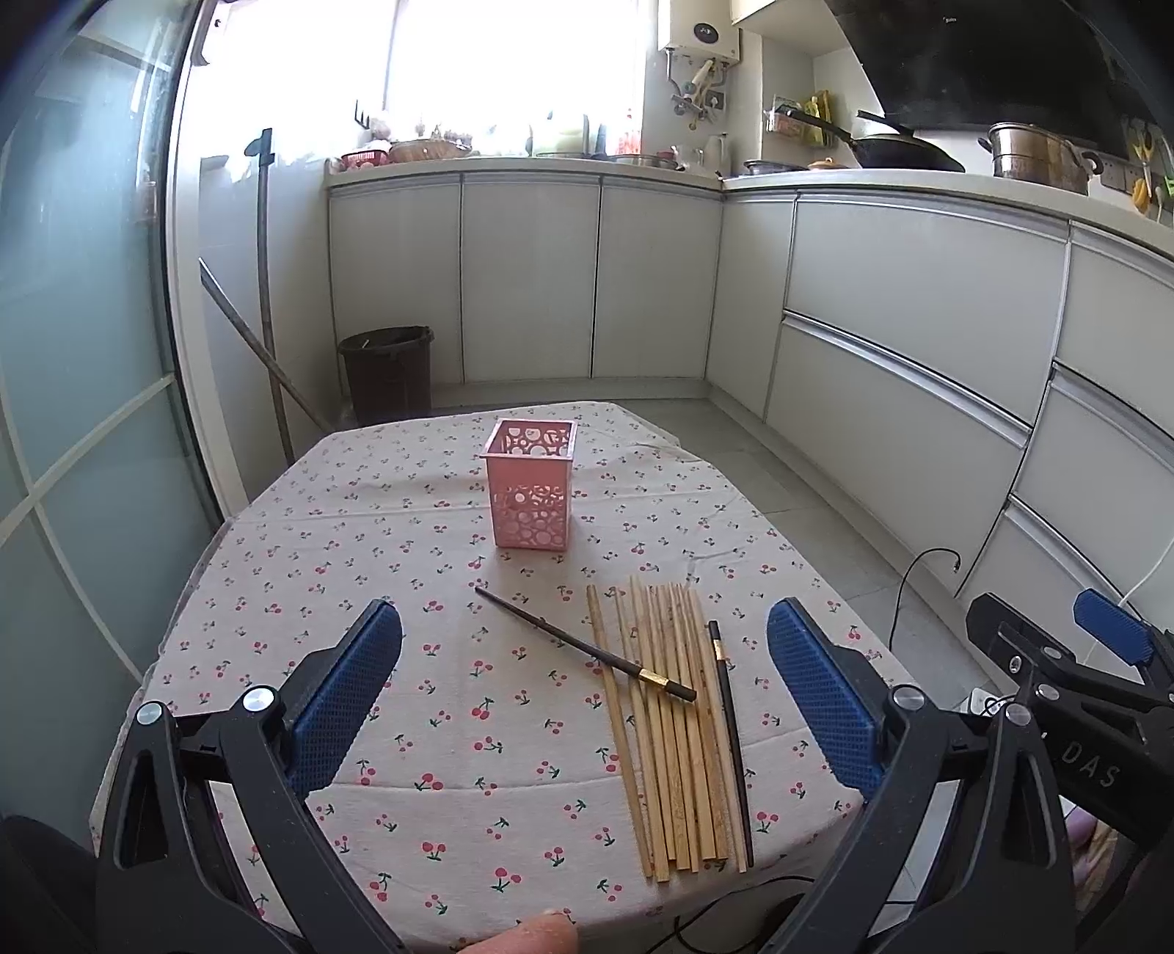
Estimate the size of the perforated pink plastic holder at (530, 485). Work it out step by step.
Physical span: about 12.4 cm
Opposite edges: (521, 549), (531, 419)
Span in the image = sqrt((531 - 521)^2 + (549 - 419)^2) = 130 px
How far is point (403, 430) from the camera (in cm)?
63.1
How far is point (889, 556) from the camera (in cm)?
78.9
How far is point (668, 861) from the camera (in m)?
0.180
